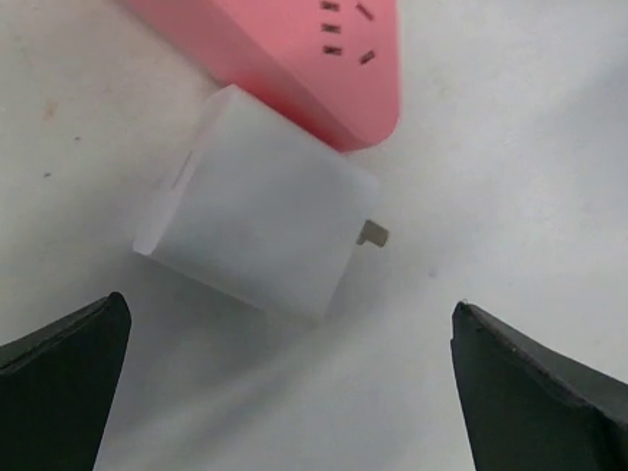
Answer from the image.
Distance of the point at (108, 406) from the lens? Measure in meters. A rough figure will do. 0.14 m
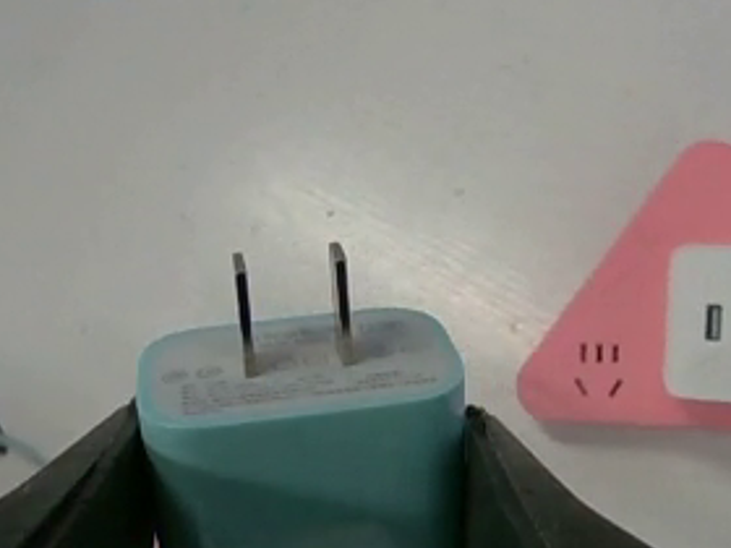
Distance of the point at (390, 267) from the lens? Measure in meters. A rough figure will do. 0.49 m
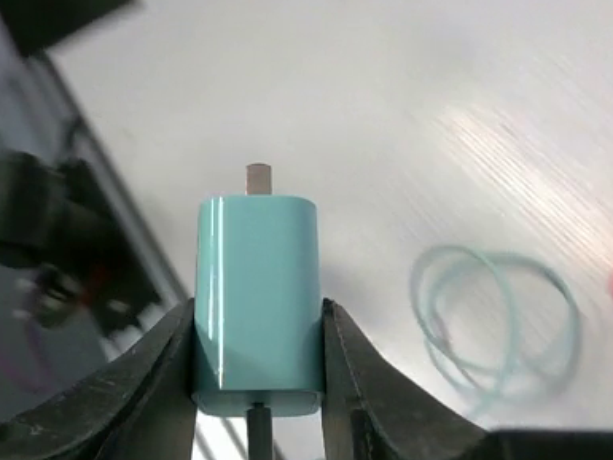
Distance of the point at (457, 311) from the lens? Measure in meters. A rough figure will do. 0.44 m
